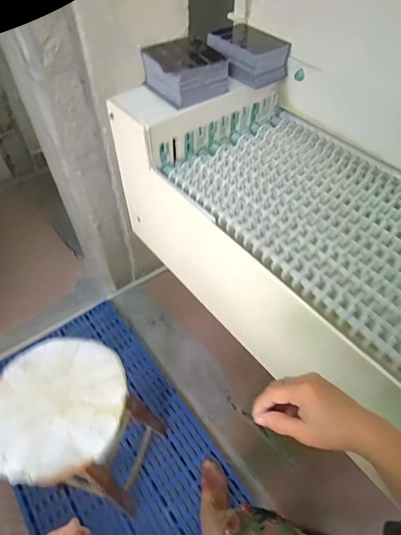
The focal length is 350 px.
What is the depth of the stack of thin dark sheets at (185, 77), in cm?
78.9
